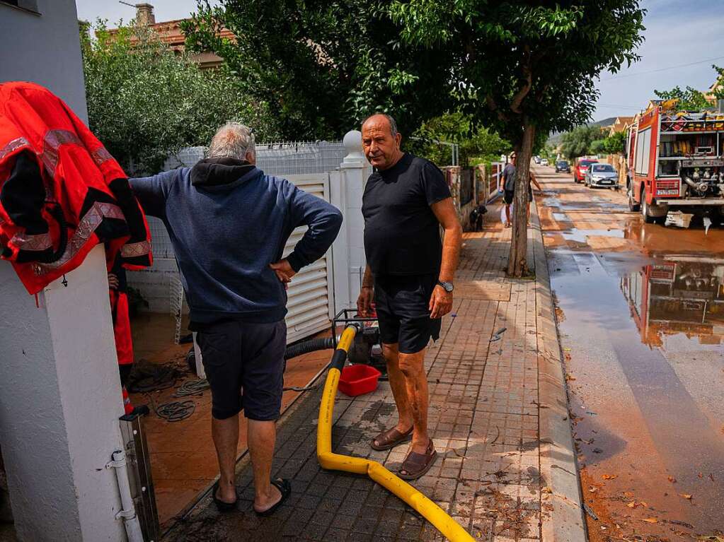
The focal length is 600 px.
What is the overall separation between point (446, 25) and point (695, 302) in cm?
521

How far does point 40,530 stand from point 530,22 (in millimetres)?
7757

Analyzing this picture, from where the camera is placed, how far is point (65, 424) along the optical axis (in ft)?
7.96

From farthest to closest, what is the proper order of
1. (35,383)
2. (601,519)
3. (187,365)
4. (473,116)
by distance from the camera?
(473,116) > (187,365) > (601,519) > (35,383)

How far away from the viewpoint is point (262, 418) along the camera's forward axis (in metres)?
3.04

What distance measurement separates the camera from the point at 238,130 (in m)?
2.95

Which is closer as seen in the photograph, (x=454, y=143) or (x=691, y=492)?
(x=691, y=492)

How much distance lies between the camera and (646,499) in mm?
3668

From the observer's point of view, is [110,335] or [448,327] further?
[448,327]

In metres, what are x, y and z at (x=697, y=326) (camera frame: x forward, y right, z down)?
(7.36, 4.14, 0.68)

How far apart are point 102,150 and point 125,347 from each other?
106cm

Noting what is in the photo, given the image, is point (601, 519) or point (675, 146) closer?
point (601, 519)

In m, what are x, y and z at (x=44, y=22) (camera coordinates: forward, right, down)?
(4.96, -2.64, -2.07)

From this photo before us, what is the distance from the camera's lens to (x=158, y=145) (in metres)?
7.90

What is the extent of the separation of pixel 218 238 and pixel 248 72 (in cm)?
672

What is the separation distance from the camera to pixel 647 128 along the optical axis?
18312mm

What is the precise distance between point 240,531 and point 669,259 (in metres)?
10.9

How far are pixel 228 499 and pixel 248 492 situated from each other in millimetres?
220

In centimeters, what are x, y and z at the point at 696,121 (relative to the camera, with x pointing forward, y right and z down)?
(1684, 945, -422)

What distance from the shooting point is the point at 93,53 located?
35.9 feet

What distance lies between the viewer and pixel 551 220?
19547mm

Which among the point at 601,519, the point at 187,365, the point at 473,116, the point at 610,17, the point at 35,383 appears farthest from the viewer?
the point at 473,116

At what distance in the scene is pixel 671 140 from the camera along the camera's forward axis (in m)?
17.3
